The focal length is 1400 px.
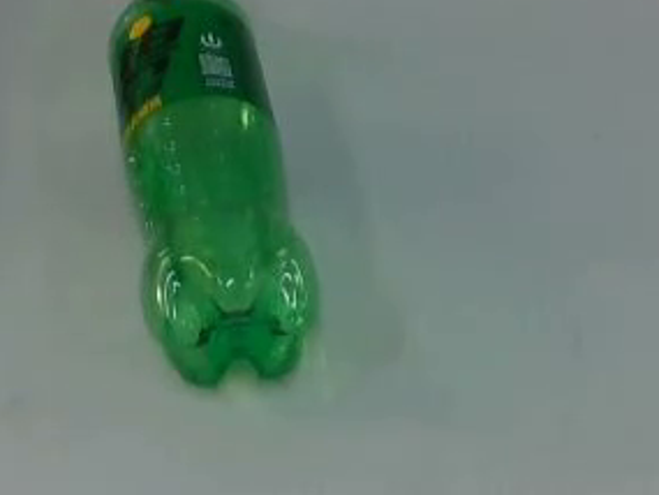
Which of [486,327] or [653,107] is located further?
[653,107]

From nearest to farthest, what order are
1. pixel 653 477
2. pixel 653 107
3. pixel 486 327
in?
pixel 653 477
pixel 486 327
pixel 653 107

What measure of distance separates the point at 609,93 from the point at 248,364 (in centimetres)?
21.1

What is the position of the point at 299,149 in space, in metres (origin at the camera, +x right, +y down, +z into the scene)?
(-0.013, -0.041, 0.594)

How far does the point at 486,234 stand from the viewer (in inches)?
21.95

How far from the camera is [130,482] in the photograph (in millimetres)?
474

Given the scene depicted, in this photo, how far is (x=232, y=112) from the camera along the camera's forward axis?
525 millimetres

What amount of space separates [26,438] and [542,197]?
226 millimetres

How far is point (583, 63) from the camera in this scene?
63.0 cm

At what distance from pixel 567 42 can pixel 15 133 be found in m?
0.245

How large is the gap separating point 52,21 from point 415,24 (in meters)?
0.166

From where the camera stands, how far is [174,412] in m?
0.495

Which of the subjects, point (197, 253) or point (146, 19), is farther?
point (146, 19)

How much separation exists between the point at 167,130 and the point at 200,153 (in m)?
0.017

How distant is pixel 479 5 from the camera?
0.661 meters

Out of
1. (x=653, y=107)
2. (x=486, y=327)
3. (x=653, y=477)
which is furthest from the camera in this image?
(x=653, y=107)

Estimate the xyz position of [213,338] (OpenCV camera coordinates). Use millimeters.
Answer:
(-40, 31, 482)

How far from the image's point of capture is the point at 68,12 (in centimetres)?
66.0

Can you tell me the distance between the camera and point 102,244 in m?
0.554

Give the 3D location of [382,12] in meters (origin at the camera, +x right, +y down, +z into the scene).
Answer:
(0.024, -0.106, 0.658)

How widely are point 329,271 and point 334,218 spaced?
0.029 metres

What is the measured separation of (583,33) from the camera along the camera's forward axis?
645 mm

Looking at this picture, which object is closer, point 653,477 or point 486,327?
point 653,477
